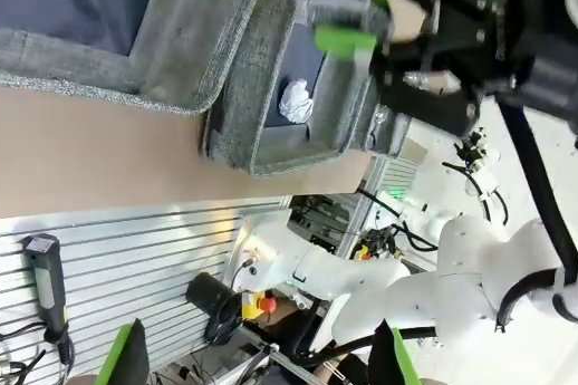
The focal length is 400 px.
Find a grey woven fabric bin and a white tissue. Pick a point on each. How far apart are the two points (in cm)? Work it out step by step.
Grey woven fabric bin: pixel (174, 67), depth ~ 35.7 cm
White tissue: pixel (296, 103), depth ~ 54.9 cm
Difference across the image ~ 15.0 cm
Depth difference = 54.9 - 35.7 = 19.2 cm
Straight-line distance = sqrt(difference across the image**2 + depth difference**2) = sqrt(15.0**2 + 19.2**2) = 24.4 cm
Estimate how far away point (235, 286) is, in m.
1.080
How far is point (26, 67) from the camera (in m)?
0.295
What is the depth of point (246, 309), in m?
1.132
